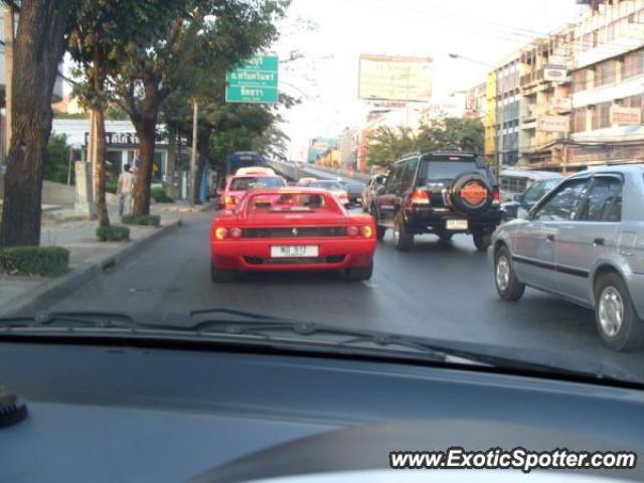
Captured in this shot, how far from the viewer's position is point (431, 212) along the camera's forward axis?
1494 centimetres

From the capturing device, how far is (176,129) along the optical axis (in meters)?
39.4

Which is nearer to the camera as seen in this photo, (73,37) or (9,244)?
(9,244)

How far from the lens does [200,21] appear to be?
56.6 ft

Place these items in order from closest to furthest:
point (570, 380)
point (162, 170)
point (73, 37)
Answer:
point (570, 380) < point (73, 37) < point (162, 170)

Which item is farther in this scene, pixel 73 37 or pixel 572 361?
pixel 73 37

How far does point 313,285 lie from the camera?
10406mm

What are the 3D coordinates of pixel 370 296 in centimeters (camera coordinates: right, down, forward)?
(61, 69, 960)

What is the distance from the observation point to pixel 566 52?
55.7 meters

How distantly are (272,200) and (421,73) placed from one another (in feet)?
152

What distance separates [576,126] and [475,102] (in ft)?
78.4

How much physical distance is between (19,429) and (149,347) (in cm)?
60

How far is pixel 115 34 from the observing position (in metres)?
12.7

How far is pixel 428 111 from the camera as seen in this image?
7600 cm

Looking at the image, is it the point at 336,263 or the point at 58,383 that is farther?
the point at 336,263

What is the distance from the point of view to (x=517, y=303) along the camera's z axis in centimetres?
909

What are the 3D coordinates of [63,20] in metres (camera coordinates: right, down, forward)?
(-3.43, -2.93, 10.20)

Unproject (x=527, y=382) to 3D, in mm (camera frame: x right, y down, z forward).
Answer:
(591, 406, 2207)

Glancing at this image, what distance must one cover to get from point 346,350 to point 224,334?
1.53 ft

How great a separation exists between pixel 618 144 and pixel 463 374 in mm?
47796

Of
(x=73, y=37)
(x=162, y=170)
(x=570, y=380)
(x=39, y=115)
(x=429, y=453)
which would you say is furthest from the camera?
(x=162, y=170)

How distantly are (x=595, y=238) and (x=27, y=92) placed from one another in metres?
7.21

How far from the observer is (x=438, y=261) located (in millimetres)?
13820
